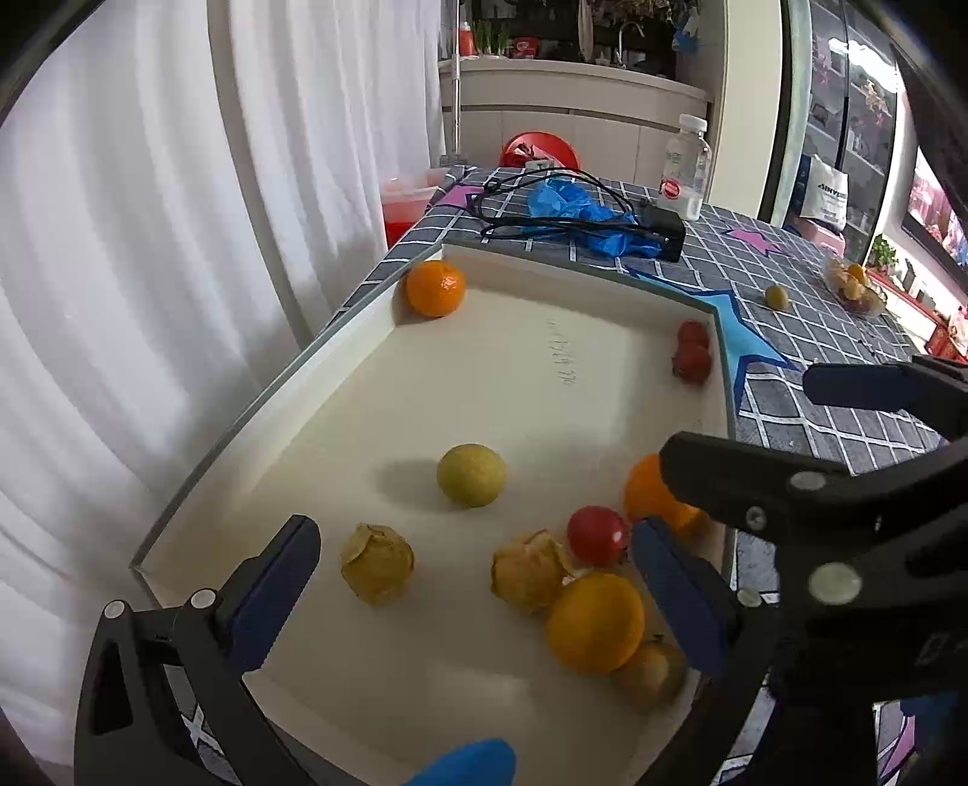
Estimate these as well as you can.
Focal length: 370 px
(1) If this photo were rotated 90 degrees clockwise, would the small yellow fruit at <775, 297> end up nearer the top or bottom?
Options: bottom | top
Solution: bottom
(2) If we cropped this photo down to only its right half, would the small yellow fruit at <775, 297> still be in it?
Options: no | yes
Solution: yes
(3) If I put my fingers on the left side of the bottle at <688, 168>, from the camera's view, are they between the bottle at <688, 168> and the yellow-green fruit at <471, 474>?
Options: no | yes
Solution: yes
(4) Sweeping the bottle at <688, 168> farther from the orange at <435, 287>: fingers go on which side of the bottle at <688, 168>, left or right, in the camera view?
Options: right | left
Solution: left
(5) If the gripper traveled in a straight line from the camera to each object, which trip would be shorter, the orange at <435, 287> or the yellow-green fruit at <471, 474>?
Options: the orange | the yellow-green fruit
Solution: the yellow-green fruit
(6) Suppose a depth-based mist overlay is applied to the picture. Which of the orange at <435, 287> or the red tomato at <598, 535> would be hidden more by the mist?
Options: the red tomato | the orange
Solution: the orange
